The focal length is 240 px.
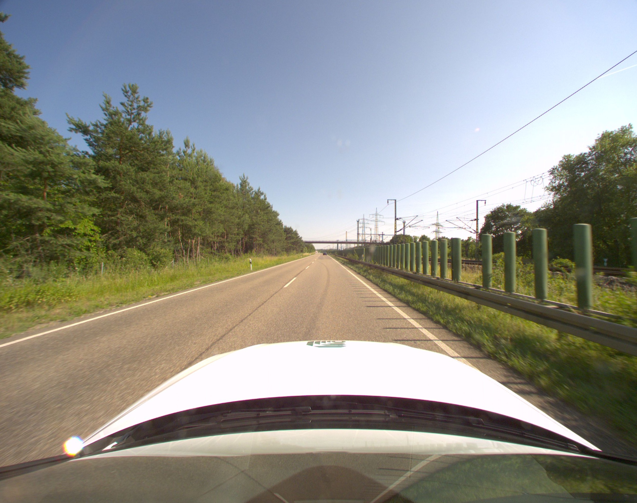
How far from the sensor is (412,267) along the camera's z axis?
32.9 ft

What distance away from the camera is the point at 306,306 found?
666 centimetres

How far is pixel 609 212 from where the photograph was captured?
3291 centimetres

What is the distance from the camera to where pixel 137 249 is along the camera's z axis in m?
14.4

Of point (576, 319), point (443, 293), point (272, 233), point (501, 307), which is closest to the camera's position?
point (576, 319)

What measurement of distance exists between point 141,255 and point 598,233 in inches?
2175

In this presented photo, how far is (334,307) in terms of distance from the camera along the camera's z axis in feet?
21.8

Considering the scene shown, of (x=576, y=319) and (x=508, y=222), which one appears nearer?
(x=576, y=319)

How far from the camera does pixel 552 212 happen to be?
4216cm

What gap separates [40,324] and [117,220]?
986 cm

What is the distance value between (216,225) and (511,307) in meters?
22.6

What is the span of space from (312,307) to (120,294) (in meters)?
7.89

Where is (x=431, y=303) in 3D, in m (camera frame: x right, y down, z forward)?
(2.78, 1.36, 6.08)

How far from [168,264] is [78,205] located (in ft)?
16.4

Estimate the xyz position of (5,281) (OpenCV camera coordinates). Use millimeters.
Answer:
(-9790, 956, 7343)

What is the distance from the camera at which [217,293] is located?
9.32 m

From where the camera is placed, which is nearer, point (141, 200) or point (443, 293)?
point (443, 293)

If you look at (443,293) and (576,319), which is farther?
(443,293)

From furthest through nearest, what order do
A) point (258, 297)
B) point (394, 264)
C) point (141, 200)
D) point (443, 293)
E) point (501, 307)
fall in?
1. point (141, 200)
2. point (394, 264)
3. point (258, 297)
4. point (443, 293)
5. point (501, 307)

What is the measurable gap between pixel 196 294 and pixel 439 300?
837 centimetres

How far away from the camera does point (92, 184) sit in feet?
36.2

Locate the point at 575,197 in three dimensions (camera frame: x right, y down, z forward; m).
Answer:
(37.94, -7.88, 35.85)

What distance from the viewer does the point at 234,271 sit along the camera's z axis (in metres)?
20.8
